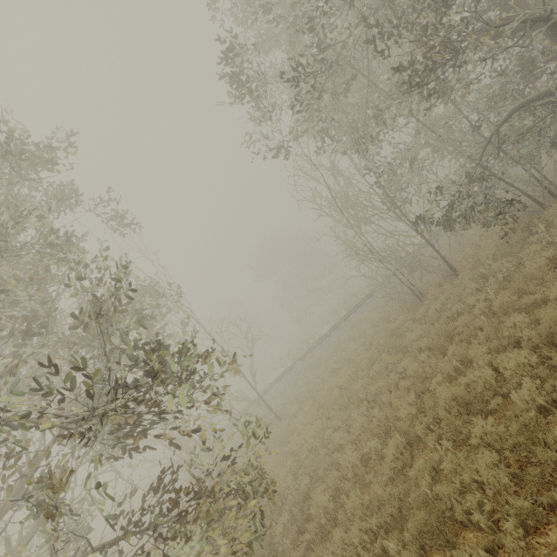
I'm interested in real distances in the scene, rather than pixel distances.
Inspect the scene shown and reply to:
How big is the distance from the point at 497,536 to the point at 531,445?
1.38 m

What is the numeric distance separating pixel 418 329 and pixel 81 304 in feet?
40.0

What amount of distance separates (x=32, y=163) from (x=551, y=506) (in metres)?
10.5

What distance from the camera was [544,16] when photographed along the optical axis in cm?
702

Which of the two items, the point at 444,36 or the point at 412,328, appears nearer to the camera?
the point at 444,36

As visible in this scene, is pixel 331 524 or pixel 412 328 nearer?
pixel 331 524

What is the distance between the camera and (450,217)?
1025cm

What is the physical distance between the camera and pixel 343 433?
29.7 feet

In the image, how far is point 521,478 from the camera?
4.30 meters

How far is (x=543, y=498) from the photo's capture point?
3770 mm

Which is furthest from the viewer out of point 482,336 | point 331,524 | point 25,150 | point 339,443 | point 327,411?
point 327,411

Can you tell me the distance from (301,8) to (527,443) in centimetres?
961

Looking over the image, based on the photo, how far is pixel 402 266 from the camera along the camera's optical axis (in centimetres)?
1274

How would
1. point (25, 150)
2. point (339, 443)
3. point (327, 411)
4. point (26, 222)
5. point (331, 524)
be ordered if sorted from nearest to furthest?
point (26, 222)
point (25, 150)
point (331, 524)
point (339, 443)
point (327, 411)

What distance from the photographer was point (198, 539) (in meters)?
4.80

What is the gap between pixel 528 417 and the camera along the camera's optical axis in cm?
446

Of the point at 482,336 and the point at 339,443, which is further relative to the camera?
the point at 339,443

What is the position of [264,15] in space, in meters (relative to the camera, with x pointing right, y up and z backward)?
(-0.41, 7.69, -8.18)

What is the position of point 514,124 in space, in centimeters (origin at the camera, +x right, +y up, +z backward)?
(887, 577, -1048)

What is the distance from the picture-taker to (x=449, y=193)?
1096 centimetres

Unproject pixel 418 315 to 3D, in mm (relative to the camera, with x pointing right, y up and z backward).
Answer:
(6117, -1631, -12164)
